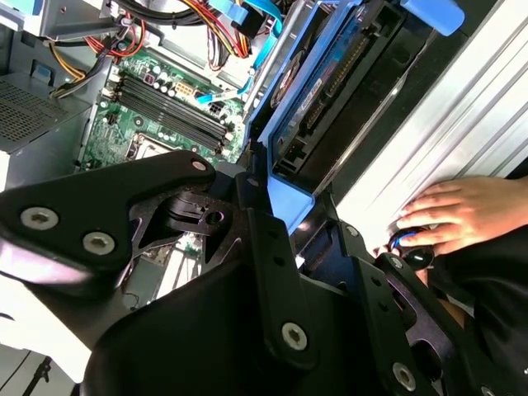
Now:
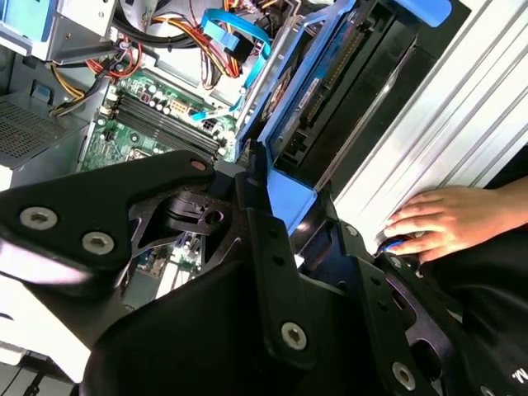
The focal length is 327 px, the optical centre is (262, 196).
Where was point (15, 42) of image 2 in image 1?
[6, 16]
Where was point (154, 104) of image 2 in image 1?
[159, 86]
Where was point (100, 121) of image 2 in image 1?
[102, 104]
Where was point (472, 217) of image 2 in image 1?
[491, 209]
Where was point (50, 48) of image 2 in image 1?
[44, 22]
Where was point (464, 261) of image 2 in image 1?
[479, 254]
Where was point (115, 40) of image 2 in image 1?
[116, 16]
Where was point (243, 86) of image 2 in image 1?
[252, 66]
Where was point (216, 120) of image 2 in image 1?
[223, 104]
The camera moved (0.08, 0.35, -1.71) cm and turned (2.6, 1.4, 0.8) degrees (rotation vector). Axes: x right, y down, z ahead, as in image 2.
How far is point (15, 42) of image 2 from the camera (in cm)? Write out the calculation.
Same point in image 1: (6, 16)
Lens distortion: small
With the camera's turn undone = (6, 16) rotated by (-2.6, -1.4, -0.8) degrees = (-3, 35)
Shift in x = -3 − 15 = -18 px
Pixels from centre = -3 − 262 = -265 px
Depth = (focal length × move right − pixels from centre × move ahead) / shift = (327 × 0.08 − (-265) × (-1.71)) / (-18) = (26.16 − 453.15) / (-18) = -426.99 / (-18) = 23.7 cm
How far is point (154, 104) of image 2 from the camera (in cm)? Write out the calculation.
Same point in image 1: (159, 86)
Lens distortion: small
With the camera's turn undone = (159, 86) rotated by (-2.6, -1.4, -0.8) degrees = (150, 103)
Shift in x = 150 − 154 = -4 px, too small to triangulate
Depth ≈ 39.6 cm
